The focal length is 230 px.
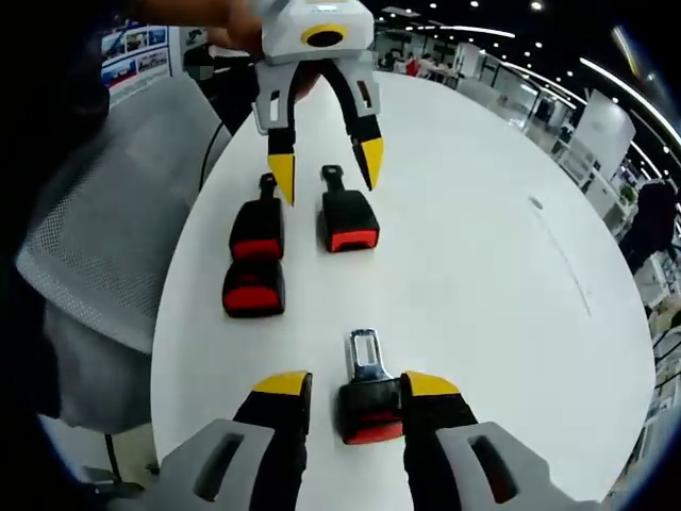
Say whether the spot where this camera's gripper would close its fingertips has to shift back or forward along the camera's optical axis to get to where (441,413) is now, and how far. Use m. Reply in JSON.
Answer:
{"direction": "back", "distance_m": 0.057}

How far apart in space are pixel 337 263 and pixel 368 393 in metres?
0.129

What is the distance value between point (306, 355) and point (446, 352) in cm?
12.5

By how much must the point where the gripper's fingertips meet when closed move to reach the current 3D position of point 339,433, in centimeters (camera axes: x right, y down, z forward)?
(-1.0, 6.9, 1.4)

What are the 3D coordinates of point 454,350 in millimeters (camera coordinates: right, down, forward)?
(101, 81, 184)

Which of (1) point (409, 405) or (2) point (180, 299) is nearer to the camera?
(1) point (409, 405)

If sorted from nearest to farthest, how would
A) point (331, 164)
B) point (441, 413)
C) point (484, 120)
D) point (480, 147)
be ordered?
1. point (441, 413)
2. point (331, 164)
3. point (480, 147)
4. point (484, 120)

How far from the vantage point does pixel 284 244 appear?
0.768 feet

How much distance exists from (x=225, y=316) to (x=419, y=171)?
34.9 cm

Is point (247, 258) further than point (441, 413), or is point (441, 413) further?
point (247, 258)

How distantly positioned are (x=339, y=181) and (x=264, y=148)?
0.182 meters

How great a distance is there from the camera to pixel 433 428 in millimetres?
61

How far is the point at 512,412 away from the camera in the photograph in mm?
145

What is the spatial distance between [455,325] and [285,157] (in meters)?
0.219

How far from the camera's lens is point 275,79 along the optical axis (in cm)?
12.6

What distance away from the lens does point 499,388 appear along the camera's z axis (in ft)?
0.531

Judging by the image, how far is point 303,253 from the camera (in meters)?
0.230

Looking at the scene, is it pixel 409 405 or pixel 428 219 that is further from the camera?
pixel 428 219

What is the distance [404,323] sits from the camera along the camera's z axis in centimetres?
19.7

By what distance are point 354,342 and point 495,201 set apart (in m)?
0.345

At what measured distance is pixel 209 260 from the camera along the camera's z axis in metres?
0.215

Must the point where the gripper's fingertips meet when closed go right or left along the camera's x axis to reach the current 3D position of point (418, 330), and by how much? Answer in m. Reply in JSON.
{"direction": "right", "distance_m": 0.061}

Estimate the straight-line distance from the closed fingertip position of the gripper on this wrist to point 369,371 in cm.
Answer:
3.9

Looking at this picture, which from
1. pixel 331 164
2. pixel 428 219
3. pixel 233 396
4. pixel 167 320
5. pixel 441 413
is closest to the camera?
pixel 441 413

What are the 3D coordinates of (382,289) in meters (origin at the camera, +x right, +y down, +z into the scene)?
(0.034, 0.023, 0.215)

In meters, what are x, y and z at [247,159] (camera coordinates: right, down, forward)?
(-0.171, -0.181, 0.330)

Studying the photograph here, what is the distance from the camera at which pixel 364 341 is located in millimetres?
183
